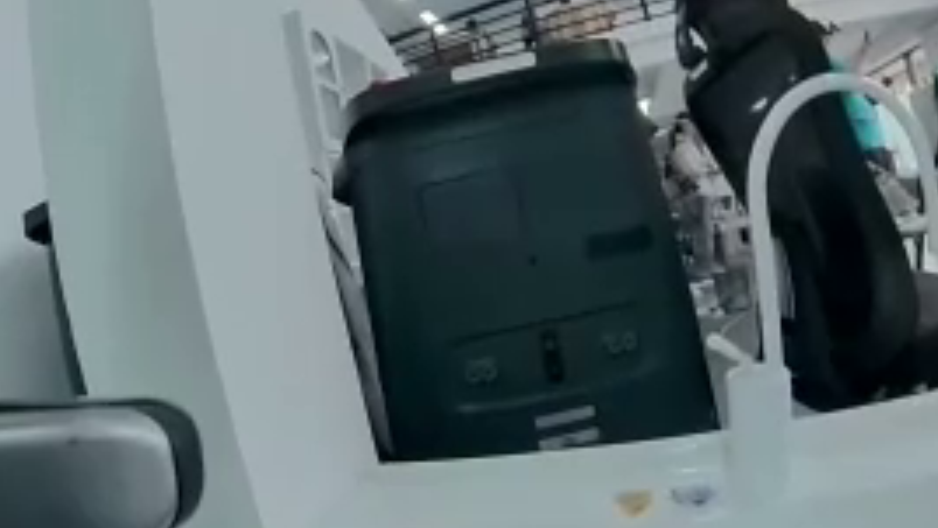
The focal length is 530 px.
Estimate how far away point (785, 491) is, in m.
0.39
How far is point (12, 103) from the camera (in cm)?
109.7
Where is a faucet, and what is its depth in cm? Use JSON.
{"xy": [761, 243], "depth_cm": 39.1}
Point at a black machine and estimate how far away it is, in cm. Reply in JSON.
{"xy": [523, 284], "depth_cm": 81.4}
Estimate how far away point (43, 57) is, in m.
0.49
